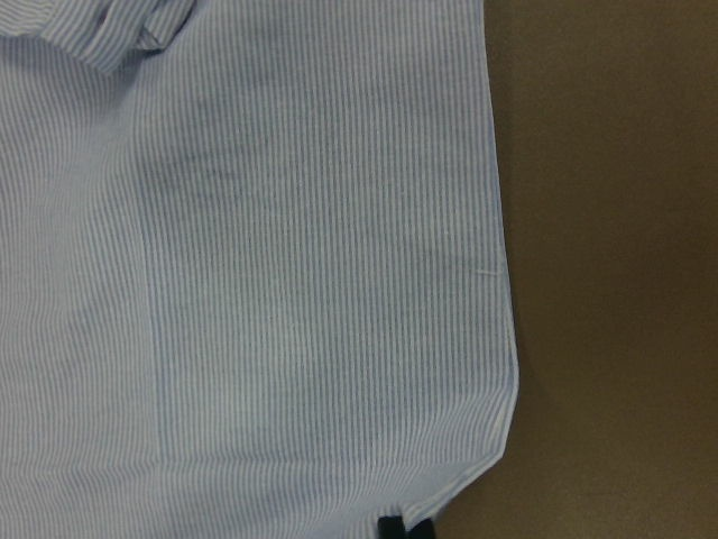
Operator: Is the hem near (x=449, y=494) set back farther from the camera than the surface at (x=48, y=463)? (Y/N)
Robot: N
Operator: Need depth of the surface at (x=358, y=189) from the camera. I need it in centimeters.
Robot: 21.3 centimeters
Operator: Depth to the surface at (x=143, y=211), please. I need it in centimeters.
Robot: 21.9 centimeters
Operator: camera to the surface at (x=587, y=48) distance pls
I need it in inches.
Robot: 8.0 inches
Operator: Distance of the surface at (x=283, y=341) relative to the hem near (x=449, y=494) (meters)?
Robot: 0.090 meters
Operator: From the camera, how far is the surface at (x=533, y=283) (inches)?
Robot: 8.2 inches
